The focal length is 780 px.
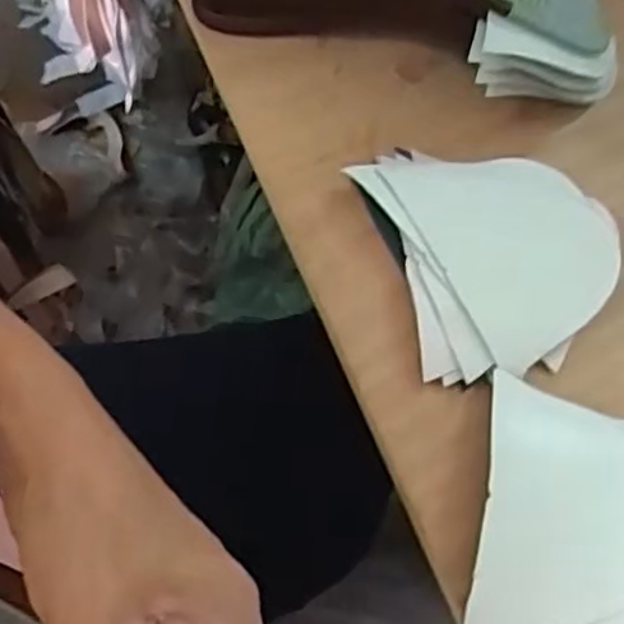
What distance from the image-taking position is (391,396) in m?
0.371

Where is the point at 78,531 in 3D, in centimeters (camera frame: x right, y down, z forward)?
(-7.0, 6.5, 23.3)

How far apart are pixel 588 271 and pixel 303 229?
141 millimetres

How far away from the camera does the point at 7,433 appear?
25.7cm

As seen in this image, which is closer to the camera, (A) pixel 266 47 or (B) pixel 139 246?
(A) pixel 266 47

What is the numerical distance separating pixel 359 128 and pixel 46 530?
0.272 metres

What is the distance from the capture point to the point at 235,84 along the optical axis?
0.439 m

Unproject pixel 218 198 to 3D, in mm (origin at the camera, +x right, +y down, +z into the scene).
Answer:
(-146, -179, 1205)

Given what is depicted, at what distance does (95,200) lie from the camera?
1.116m

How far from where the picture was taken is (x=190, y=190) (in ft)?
3.951

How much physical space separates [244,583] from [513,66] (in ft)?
0.920

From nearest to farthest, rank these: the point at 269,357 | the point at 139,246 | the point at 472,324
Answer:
the point at 472,324, the point at 269,357, the point at 139,246

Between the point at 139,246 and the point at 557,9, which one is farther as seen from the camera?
the point at 139,246

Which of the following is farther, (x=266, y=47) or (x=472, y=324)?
(x=266, y=47)

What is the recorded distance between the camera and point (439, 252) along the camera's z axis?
38.3 centimetres

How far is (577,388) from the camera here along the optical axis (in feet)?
1.235

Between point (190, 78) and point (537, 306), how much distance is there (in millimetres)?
960

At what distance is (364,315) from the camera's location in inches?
15.00

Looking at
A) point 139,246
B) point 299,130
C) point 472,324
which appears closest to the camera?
point 472,324

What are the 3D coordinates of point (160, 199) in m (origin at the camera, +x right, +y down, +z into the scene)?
(-0.233, -0.173, 1.173)

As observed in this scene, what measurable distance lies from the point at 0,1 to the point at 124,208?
1.093 ft

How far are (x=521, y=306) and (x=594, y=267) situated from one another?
0.147ft

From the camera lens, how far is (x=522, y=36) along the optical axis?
0.382 metres
